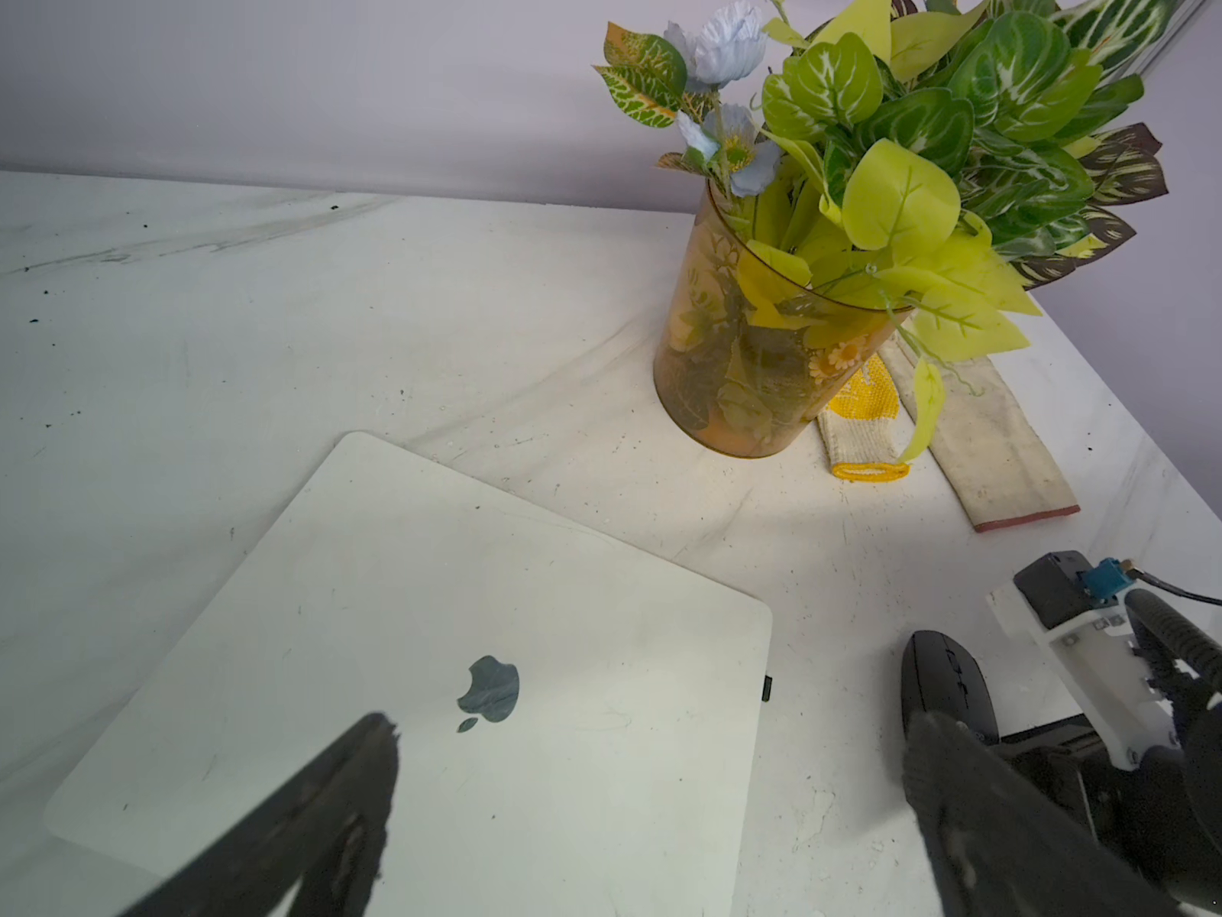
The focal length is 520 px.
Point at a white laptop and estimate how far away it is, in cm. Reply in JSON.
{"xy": [569, 797], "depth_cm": 26.7}
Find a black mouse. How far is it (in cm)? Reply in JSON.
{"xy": [945, 685], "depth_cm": 33.6}
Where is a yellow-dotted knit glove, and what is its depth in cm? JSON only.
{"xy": [854, 422], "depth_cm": 47.4}
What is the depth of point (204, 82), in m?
0.399
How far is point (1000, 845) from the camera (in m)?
0.073
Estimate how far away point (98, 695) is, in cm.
24.8
